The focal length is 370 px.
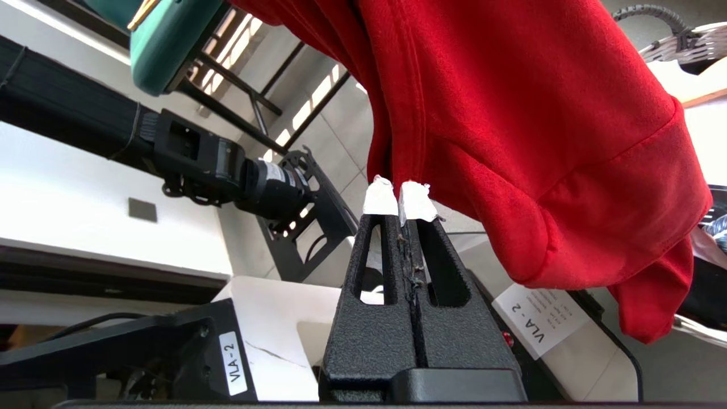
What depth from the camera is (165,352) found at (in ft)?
0.832

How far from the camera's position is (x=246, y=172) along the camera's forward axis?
0.551 meters

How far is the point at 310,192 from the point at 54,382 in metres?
0.417

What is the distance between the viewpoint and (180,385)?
0.244 metres

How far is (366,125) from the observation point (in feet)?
4.378

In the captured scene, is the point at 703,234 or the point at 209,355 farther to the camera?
the point at 703,234

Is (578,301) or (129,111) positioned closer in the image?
(129,111)

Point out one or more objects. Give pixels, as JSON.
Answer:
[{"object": "red T-shirt", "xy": [511, 125]}]

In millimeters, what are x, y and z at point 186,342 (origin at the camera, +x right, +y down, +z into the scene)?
(-126, 98, 255)

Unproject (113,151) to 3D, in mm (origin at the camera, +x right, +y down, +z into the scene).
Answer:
(-276, -56, 396)

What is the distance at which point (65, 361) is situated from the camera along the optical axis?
21.5 centimetres

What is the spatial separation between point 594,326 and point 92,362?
599mm

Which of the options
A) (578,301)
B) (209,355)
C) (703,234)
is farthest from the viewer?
(578,301)

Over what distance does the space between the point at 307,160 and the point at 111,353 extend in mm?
444

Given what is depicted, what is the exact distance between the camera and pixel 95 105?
0.369 meters

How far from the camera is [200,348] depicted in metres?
0.243

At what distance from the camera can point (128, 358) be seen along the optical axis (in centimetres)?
24.1
